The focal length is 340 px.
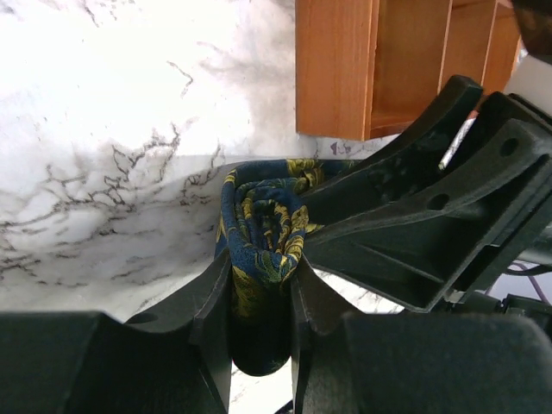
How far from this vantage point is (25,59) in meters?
0.113

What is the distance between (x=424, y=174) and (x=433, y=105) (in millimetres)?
37

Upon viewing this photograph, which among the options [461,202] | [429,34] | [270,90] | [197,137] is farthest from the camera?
[429,34]

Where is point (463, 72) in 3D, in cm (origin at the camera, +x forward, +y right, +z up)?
(28.3, 15.6, 11.8)

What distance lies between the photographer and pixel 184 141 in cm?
16.0

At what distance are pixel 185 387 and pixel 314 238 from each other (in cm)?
11.2

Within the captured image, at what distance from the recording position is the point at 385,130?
191 mm

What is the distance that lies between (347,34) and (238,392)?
0.769ft

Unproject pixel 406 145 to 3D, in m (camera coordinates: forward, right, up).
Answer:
(0.179, 0.068, 0.035)

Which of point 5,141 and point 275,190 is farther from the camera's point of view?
point 275,190

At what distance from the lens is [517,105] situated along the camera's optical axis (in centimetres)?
14.5

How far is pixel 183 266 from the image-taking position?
17.7cm

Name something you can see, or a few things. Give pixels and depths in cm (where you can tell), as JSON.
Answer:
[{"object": "orange tray", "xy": [332, 69], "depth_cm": 17.9}, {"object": "counter", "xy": [103, 103], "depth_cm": 13.3}, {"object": "navy tie", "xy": [259, 224]}, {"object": "marble worktop", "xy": [103, 129], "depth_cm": 13.5}]

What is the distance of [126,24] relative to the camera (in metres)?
0.131

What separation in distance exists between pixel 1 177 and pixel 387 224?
0.153 metres

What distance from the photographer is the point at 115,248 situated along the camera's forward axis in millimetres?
150

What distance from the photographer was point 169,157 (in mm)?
157

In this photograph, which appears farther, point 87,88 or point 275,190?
point 275,190
